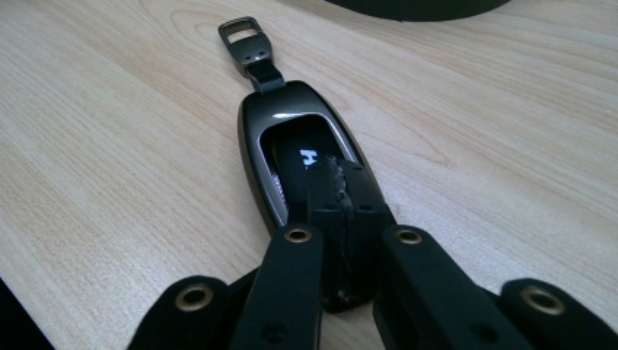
Operator: Say whether point (41,203) is located less than 55 mm from the camera that shot this. Write 1 for yes and 0 for no.
Robot: 0
Operator: I want the one farther from the camera, point (496,271) or point (483,59).
Robot: Point (483,59).
Operator: which of point (351,78) and point (76,280) does the camera see from farther away
Robot: Point (351,78).
Operator: Tell me how far into the scene point (206,40) sits, measured from the camera.
Robot: Roughly 170 mm.
Operator: How much distance separates the camera from point (107,244)?
Robot: Roughly 115 mm.
